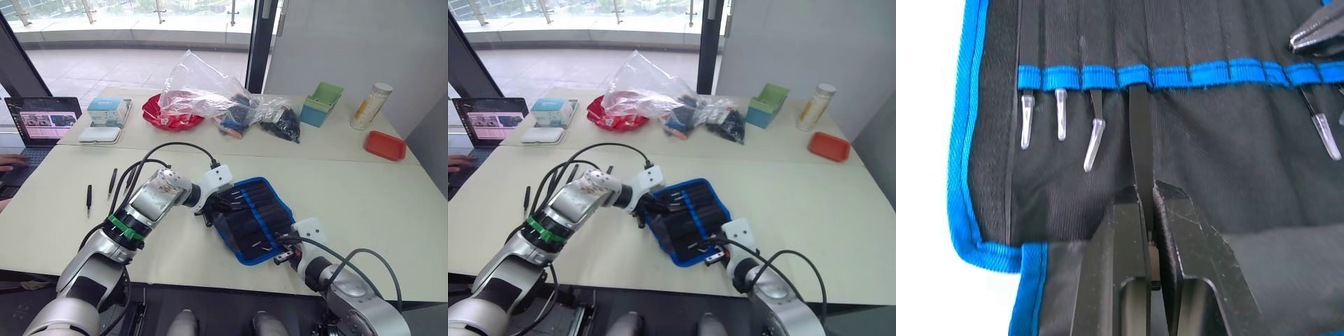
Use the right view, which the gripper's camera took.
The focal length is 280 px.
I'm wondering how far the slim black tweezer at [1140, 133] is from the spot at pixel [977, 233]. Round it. 7 centimetres
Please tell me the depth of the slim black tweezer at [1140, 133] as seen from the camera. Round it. 11 centimetres
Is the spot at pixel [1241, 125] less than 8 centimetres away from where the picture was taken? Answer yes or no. No
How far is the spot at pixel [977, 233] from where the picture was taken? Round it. 10 centimetres
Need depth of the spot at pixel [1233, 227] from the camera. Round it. 11 centimetres
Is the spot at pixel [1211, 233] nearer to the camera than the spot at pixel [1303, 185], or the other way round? The spot at pixel [1211, 233]
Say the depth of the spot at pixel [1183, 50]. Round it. 13 centimetres
